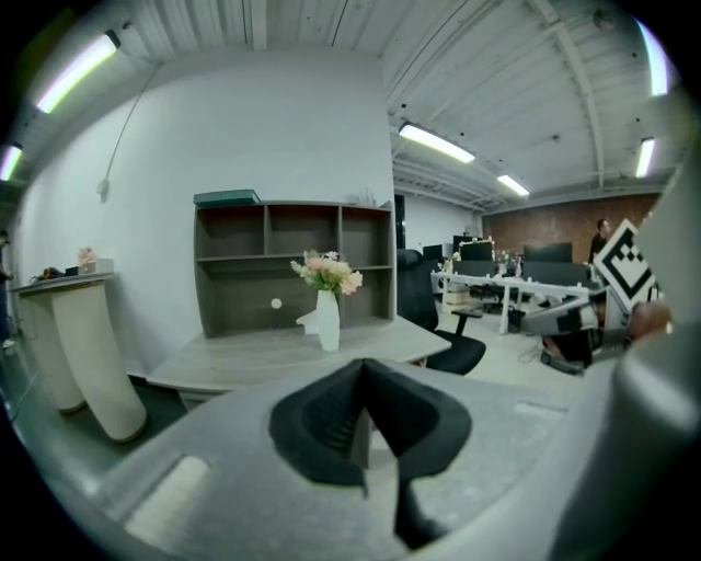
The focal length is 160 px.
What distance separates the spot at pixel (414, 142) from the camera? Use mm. The depth is 2008 millimeters.
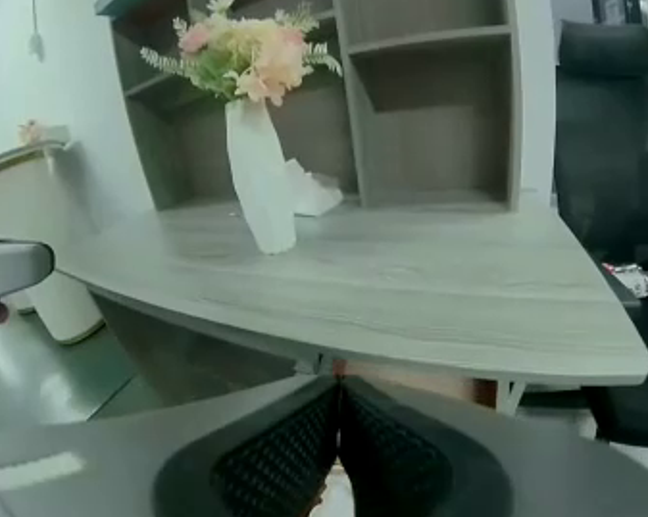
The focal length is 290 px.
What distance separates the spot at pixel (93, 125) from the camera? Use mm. The depth is 939 millimeters.
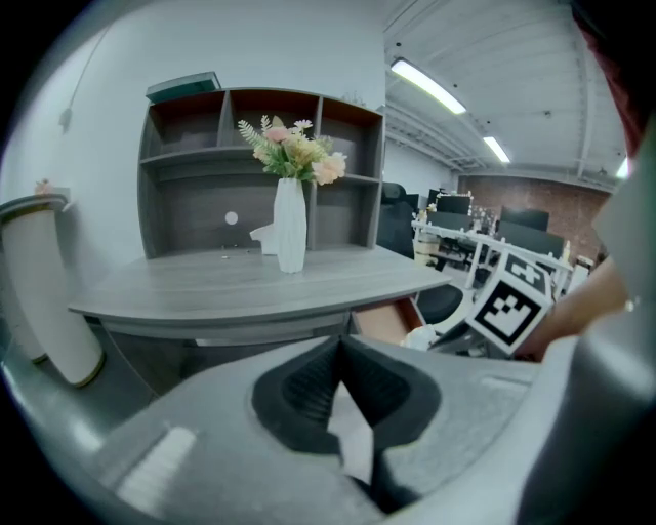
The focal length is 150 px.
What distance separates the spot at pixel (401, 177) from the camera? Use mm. The depth is 3298 millimeters.
